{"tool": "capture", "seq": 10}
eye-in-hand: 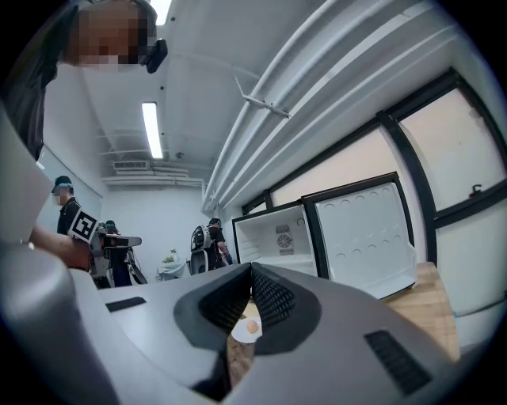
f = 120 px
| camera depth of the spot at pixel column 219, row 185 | 2.05 metres. |
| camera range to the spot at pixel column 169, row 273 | 2.02 metres. |
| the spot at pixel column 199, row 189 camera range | 3.25 metres. |
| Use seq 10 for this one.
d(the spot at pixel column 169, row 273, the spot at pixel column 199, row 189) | 2.28 metres. |
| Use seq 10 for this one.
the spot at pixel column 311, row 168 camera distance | 1.22 metres. |
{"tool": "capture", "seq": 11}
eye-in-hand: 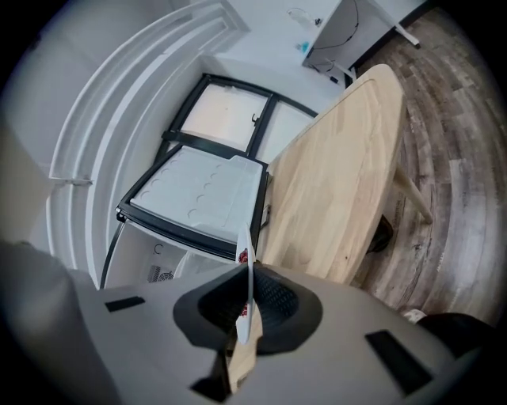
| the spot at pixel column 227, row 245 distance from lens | 0.31 metres. |
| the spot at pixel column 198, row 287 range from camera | 0.06 metres. |
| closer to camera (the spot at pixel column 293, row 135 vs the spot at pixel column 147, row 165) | The spot at pixel column 147, row 165. |
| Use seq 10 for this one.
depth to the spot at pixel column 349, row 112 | 0.59 metres. |
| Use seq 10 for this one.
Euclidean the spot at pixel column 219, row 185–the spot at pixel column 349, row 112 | 1.98 metres. |
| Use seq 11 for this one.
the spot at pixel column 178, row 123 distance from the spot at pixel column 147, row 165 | 0.50 metres. |
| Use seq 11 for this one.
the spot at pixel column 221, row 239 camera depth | 0.31 metres. |
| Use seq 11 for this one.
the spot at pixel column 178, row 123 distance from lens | 0.93 metres. |
